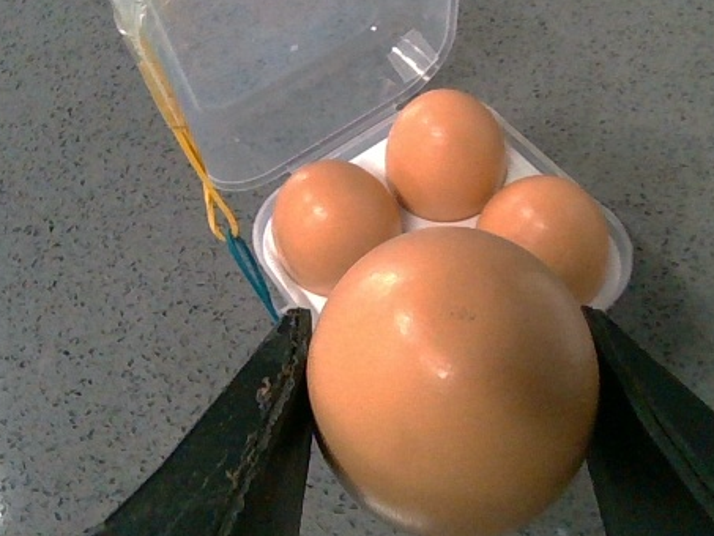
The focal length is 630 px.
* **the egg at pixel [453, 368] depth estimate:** 7.4 cm
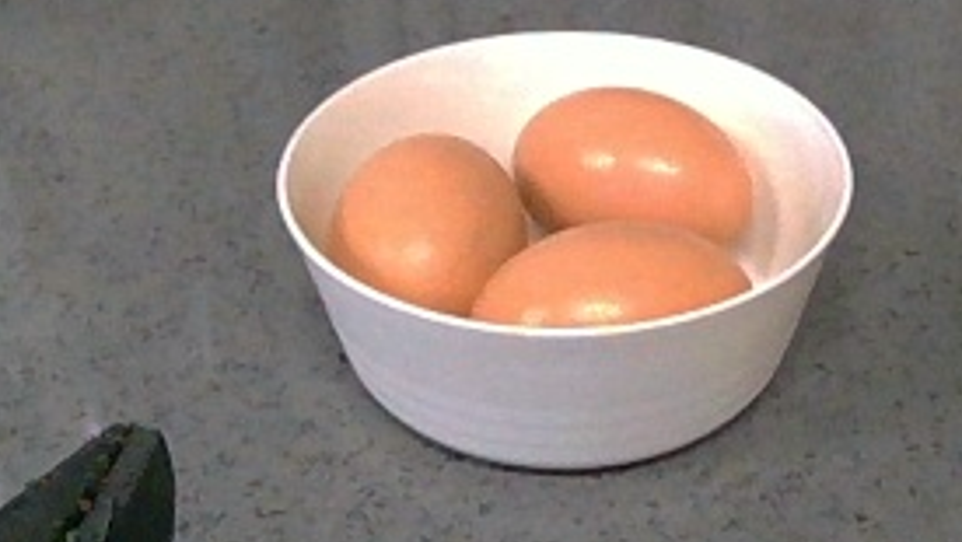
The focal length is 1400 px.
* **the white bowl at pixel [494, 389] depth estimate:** 25.6 cm
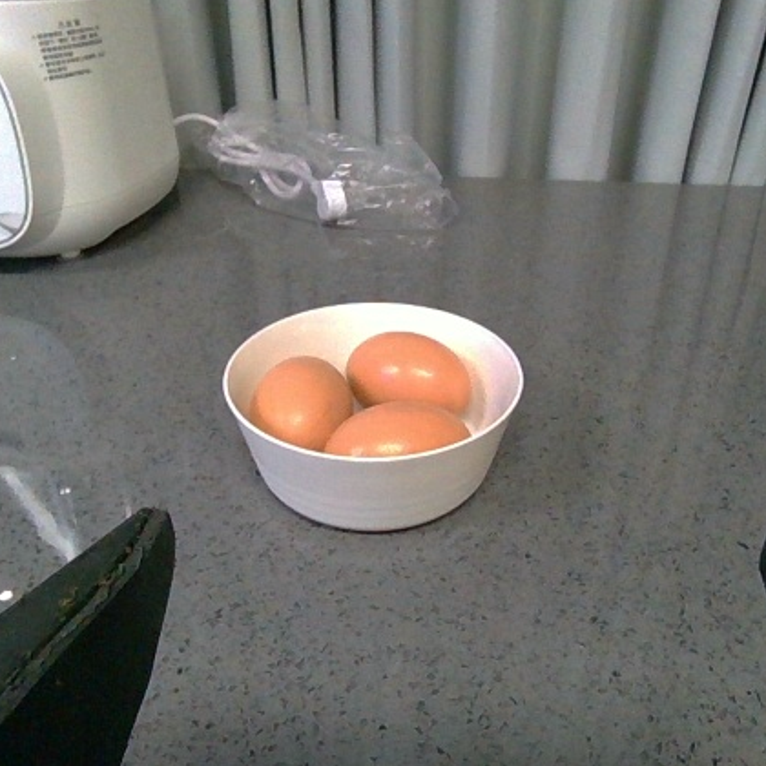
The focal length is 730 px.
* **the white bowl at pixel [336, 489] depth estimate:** 25.5 cm
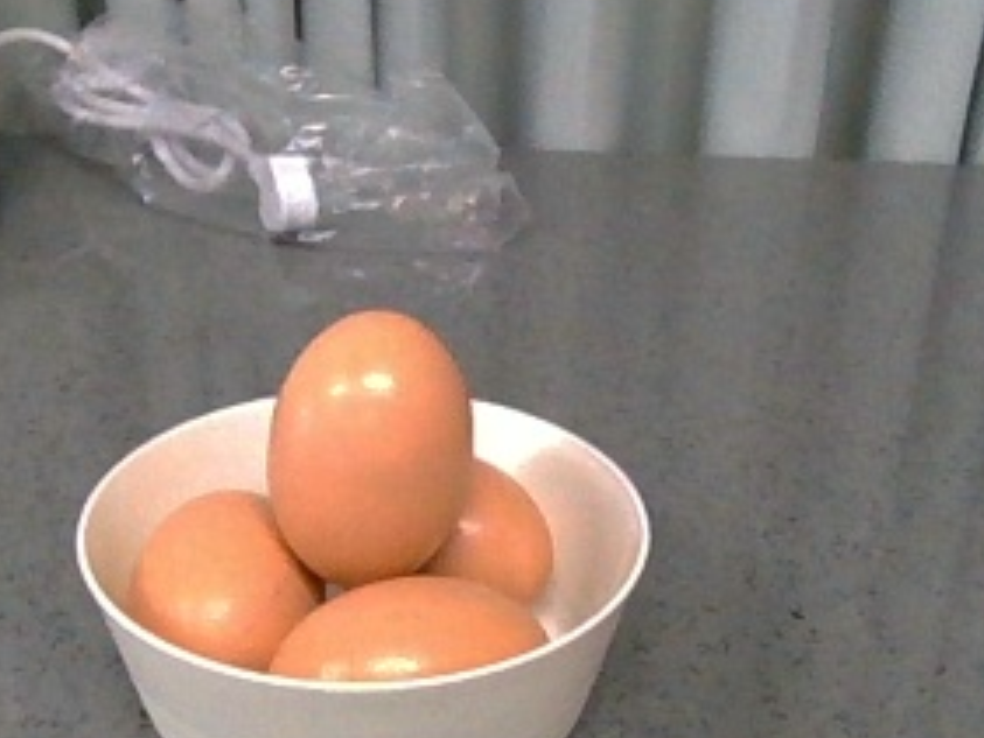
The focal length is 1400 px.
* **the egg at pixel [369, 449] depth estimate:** 27.4 cm
